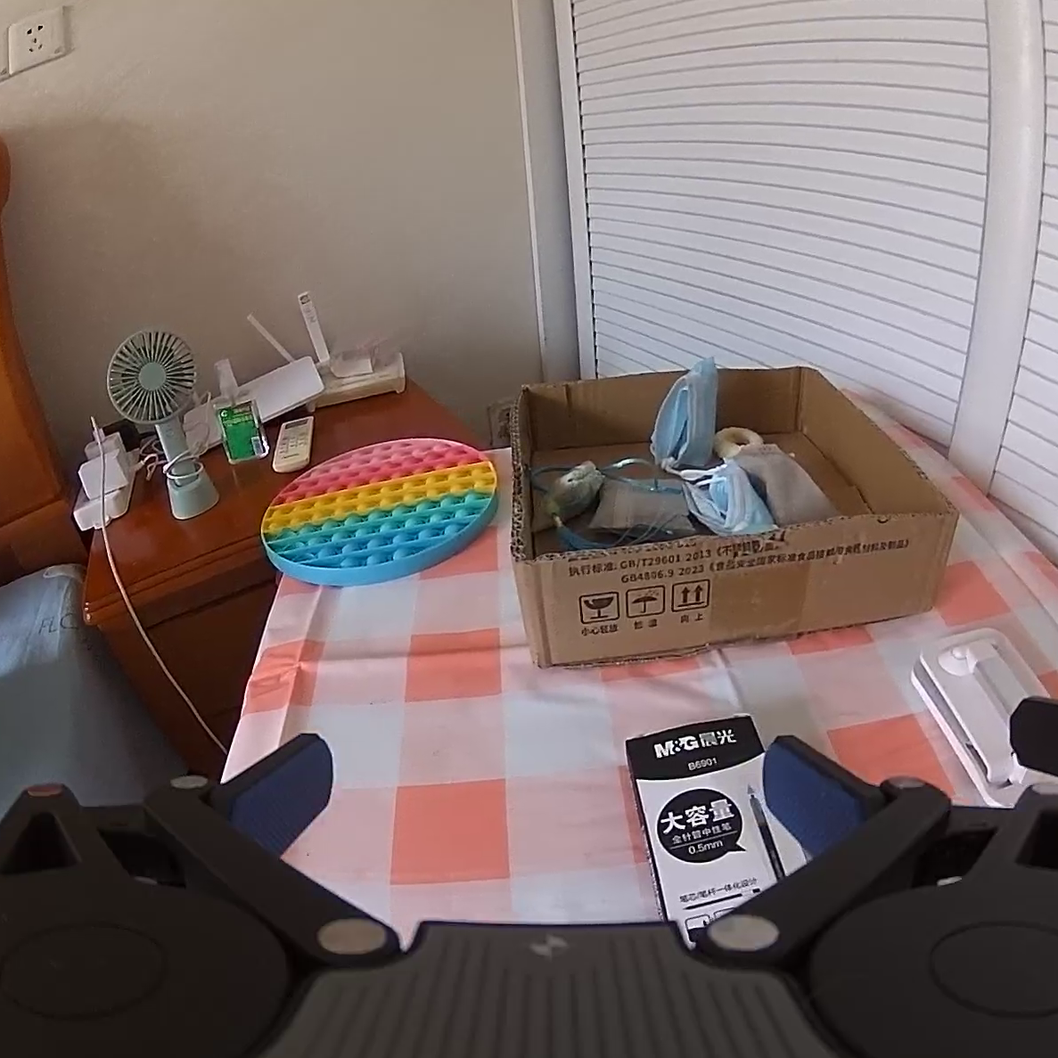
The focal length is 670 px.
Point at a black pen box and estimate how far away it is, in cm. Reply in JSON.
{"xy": [702, 823], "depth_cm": 26.5}
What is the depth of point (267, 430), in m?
0.815
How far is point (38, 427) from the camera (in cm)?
61.4
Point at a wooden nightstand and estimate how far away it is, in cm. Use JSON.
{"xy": [199, 564], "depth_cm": 60.5}
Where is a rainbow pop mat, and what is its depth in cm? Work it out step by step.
Position in the image: (386, 506)
Endpoints: (263, 540), (498, 485)
Size in pixels = sqrt((498 - 263)^2 + (540 - 485)^2) = 241 px
Real size: about 19.4 cm
Depth = focal length * real size / size in pixels = 670 * 19.4 / 241 = 53.9 cm
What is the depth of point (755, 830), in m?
0.257
